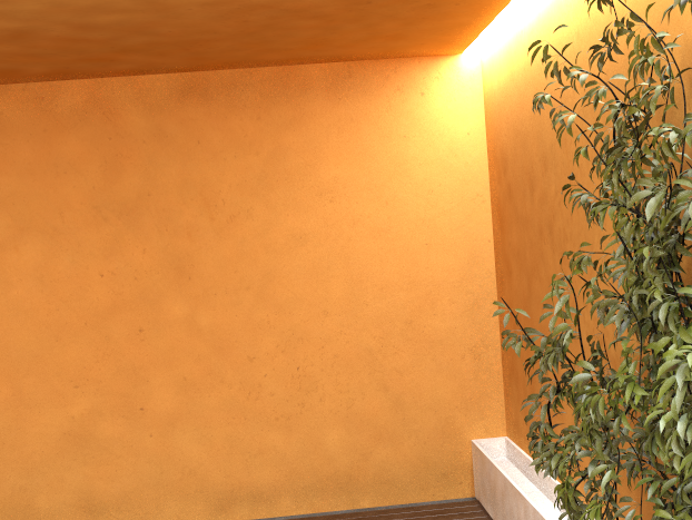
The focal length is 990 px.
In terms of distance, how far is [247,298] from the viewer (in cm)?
659

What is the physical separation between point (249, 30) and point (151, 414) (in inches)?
104

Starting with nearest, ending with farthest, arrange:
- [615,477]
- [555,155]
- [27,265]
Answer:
[615,477] → [555,155] → [27,265]

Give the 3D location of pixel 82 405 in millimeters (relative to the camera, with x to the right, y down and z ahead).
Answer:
(-1744, 968, 6538)

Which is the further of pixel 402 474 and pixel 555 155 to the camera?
pixel 402 474

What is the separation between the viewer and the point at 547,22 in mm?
4997

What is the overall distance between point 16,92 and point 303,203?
197cm

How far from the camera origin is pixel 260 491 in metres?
6.62

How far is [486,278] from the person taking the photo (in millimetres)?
6685

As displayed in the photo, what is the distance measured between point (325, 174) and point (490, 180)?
1.11 metres

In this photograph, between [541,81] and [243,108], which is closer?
[541,81]

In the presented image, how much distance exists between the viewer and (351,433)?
6.65 meters

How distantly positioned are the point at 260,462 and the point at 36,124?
266 centimetres

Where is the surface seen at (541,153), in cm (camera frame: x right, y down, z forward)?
(104, -57, 530)

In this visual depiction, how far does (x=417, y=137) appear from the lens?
6.64 m

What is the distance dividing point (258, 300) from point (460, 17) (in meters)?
2.28

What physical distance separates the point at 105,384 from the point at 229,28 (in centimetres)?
257

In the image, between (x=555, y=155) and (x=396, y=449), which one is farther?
(x=396, y=449)

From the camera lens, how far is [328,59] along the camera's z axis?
6.48m

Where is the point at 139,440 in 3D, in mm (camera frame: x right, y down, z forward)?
(-1379, 1205, 6565)

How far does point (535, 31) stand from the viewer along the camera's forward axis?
206 inches

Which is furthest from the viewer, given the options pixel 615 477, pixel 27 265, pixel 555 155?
pixel 27 265

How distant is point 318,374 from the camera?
6628mm
